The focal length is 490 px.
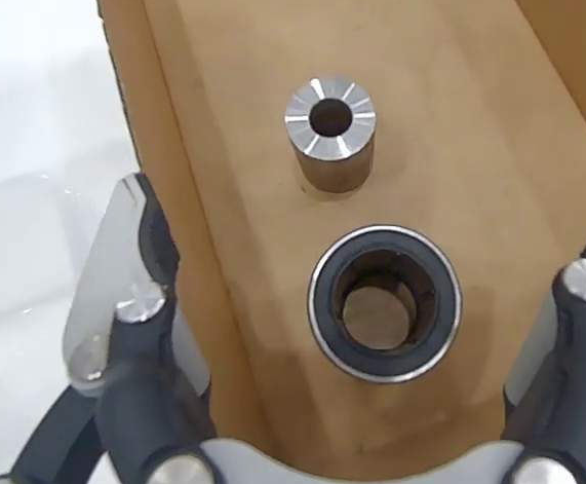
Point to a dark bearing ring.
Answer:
(384, 317)

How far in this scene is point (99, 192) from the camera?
0.875 ft

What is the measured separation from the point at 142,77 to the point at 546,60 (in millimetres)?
204

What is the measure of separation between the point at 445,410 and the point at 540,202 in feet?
0.34

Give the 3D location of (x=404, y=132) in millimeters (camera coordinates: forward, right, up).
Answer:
(241, 55, 55)

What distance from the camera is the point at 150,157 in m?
0.20

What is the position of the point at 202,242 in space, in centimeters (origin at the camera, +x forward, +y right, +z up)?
(23.1, -4.0, 0.1)

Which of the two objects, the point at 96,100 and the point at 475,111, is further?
the point at 96,100

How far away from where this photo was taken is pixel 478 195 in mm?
230

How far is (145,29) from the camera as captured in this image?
261 mm

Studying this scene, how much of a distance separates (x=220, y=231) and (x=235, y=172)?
0.099ft

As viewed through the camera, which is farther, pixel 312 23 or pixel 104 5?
pixel 312 23

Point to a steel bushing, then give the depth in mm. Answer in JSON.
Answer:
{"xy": [331, 139], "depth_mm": 195}

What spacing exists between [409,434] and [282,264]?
93 mm

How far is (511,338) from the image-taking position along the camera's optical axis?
218 mm

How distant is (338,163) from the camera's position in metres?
0.20

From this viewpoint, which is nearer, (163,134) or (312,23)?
(163,134)

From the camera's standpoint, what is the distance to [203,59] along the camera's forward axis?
26.5cm

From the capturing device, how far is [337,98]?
198mm
